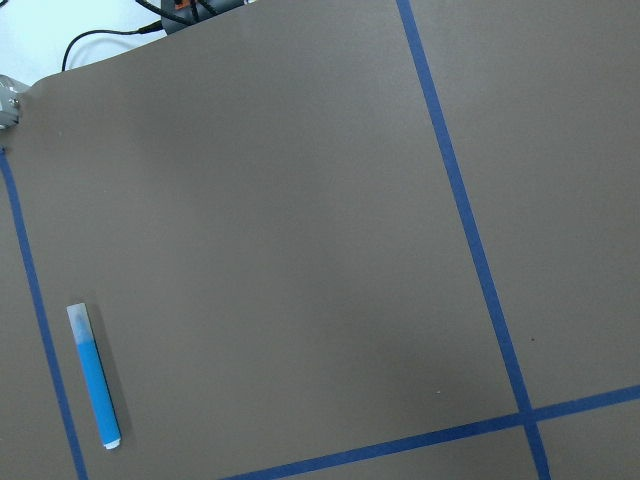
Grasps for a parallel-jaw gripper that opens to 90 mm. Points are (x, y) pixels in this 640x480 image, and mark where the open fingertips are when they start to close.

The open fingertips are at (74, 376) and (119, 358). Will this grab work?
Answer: Yes

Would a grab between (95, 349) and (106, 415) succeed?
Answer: No

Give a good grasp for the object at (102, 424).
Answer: [[81, 378], [115, 368]]

